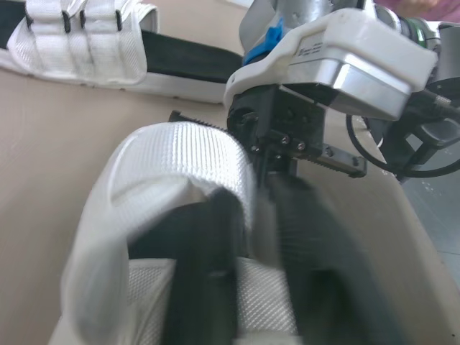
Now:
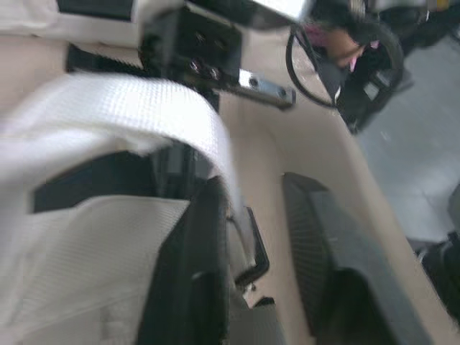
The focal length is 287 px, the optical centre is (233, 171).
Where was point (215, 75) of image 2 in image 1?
[302, 148]
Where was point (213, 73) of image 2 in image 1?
[300, 146]
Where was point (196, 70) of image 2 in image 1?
[286, 144]
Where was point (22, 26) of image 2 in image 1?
[116, 82]
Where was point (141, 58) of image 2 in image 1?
[228, 122]
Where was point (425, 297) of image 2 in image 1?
out of view
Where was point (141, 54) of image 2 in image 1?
[228, 119]
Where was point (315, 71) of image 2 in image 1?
[367, 128]
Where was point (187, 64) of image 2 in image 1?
[279, 138]
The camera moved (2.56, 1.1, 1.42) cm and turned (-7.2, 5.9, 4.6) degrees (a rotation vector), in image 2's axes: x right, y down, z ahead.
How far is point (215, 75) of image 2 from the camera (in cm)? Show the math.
In image 1: (302, 148)
Lens distortion: small
Without the rotation = (302, 148) rotated by (7.2, -5.9, -4.6) degrees = (269, 108)
Disparity in x = 269 - 215 = 54 px
Pixels from centre = 269 - 233 = 36 px
Depth = (focal length * move right - pixels from centre * move ahead) / disparity = (287 * 2.56 - 36 * 1.42) / 54 = (734.72 - 51.12) / 54 = 683.6 / 54 = 12.7 cm
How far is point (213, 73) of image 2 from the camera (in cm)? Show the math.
In image 1: (300, 146)
Lens distortion: small
Without the rotation = (300, 146) rotated by (7.2, -5.9, -4.6) degrees = (267, 106)
Disparity in x = 267 - 213 = 54 px
Pixels from centre = 267 - 233 = 34 px
Depth = (focal length * move right - pixels from centre * move ahead) / disparity = (287 * 2.56 - 34 * 1.42) / 54 = (734.72 - 48.28) / 54 = 686.44 / 54 = 12.7 cm
